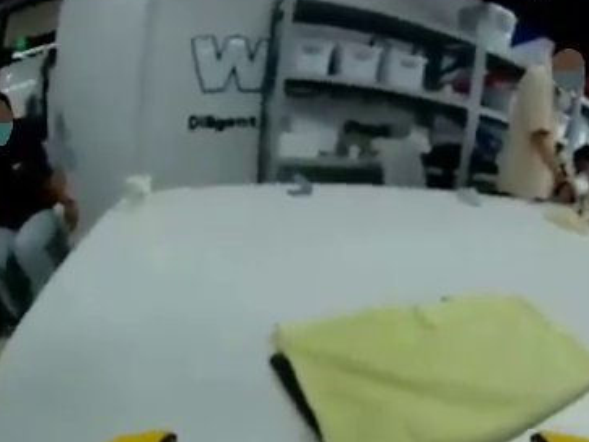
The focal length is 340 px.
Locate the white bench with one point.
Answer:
(185, 303)

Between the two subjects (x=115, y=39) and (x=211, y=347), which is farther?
(x=115, y=39)

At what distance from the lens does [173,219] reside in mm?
747

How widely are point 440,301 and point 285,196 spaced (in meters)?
0.605

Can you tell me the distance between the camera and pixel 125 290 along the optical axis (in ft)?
1.446

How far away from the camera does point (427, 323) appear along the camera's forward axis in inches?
14.91

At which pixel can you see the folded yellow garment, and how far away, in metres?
(440, 376), 0.290 metres

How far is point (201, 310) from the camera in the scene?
40.5cm

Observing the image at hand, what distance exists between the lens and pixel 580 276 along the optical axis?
1.847 feet

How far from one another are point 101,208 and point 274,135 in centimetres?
137.4

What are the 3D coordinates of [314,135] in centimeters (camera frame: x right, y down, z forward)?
(11.9, -57.0, 224.2)

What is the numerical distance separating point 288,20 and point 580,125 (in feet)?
11.039

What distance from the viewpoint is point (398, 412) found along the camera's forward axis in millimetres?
247

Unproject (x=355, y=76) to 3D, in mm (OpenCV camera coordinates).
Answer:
(374, -1007, 2216)

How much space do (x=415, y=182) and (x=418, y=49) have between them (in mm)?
1553

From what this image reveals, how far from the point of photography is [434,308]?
41.0cm

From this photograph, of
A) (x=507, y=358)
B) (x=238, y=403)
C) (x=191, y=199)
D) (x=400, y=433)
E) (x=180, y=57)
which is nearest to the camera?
(x=400, y=433)

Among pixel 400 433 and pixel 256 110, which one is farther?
pixel 256 110

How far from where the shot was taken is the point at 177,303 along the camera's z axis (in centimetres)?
41.6
